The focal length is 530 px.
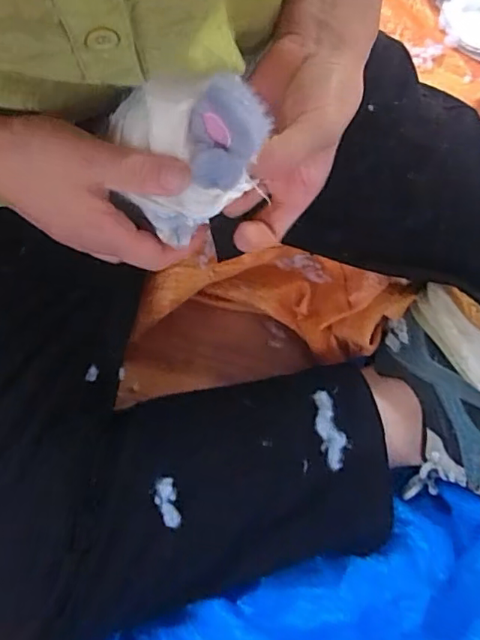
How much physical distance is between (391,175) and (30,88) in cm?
30.6

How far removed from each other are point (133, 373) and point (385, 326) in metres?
0.245

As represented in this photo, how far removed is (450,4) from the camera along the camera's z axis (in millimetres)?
645

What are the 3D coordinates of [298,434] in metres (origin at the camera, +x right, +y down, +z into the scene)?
(0.043, 0.081, 0.483)

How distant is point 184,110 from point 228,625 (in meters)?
0.411

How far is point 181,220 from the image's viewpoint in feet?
0.931

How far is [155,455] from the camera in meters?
0.457

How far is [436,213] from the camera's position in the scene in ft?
1.481

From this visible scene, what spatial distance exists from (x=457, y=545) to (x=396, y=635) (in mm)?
84

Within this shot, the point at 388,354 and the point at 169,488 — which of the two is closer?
the point at 169,488

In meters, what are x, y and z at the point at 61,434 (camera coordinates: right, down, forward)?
(-0.134, 0.076, 0.423)

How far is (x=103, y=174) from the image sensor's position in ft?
0.857

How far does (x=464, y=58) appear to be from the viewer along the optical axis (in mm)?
642

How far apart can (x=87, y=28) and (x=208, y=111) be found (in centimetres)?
8.5

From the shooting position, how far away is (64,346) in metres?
0.424

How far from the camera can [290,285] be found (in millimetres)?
533

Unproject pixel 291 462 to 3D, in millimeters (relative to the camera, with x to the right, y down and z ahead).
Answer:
(36, 100, 476)

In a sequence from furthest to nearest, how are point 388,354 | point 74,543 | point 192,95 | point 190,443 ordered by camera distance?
point 388,354, point 190,443, point 74,543, point 192,95

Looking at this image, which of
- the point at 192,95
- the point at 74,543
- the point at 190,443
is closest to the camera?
the point at 192,95

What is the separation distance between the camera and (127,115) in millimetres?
267

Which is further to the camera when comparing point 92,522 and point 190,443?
point 190,443

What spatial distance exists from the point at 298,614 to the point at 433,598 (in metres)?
0.107

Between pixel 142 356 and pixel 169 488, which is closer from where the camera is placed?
pixel 169 488
